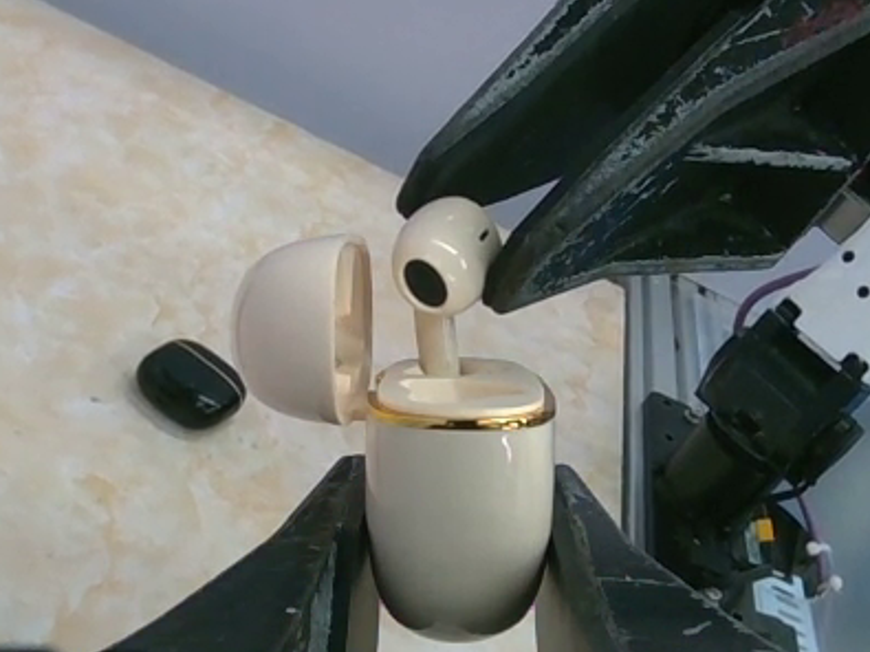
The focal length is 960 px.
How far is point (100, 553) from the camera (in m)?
0.417
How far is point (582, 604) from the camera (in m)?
0.091
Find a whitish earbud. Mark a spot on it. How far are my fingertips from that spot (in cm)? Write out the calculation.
Where the fingertips would meet: at (453, 489), depth ≈ 14.9 cm
Whitish earbud: at (448, 243), depth ≈ 13.1 cm
Forward = object depth − fingertip depth = 13.1 − 14.9 = -1.8 cm
Right of the fingertips ≈ -0.1 cm
Down from the fingertips ≈ -3.6 cm
Straight-line distance = √(forward² + right² + down²) = √((-1.8)² + (-0.1)² + (-3.6)²) = 4.0 cm
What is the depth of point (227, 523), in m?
0.461
